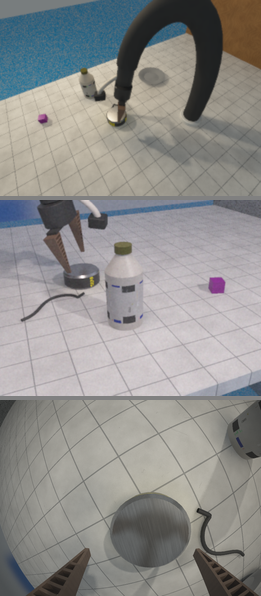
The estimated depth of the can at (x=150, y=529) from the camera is 10 centimetres.
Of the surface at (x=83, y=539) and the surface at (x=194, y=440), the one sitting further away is the surface at (x=83, y=539).
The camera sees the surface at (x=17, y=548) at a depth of 23 centimetres.
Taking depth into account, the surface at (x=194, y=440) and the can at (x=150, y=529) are 12 centimetres apart.
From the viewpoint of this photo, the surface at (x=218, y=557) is 12 centimetres away.
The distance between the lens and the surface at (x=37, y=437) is 16 centimetres.
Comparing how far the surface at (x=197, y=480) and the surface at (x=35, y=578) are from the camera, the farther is the surface at (x=35, y=578).
